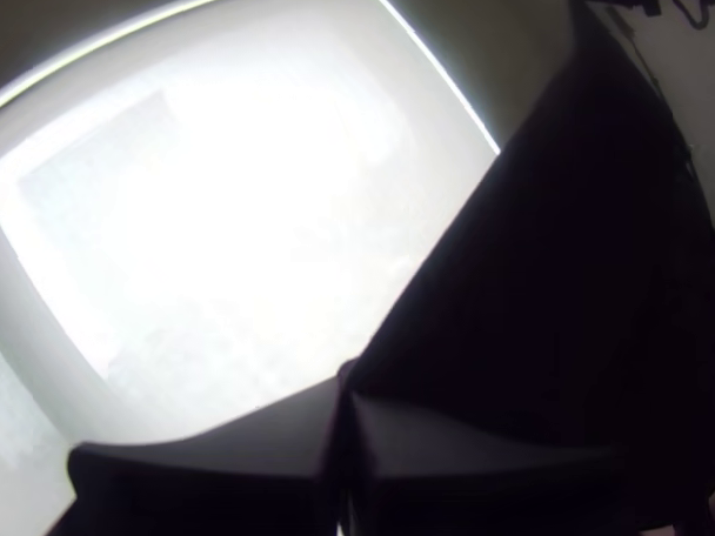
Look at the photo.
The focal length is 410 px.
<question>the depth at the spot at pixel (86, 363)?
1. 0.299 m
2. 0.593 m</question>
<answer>2. 0.593 m</answer>
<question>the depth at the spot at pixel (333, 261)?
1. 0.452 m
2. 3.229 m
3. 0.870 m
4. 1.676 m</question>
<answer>3. 0.870 m</answer>
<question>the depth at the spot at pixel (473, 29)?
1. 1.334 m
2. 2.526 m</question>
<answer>1. 1.334 m</answer>
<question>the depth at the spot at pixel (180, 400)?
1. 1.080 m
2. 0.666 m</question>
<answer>2. 0.666 m</answer>
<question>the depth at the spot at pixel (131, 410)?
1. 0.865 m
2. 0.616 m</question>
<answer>2. 0.616 m</answer>
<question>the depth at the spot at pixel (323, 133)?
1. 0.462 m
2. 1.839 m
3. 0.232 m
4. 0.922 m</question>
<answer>4. 0.922 m</answer>
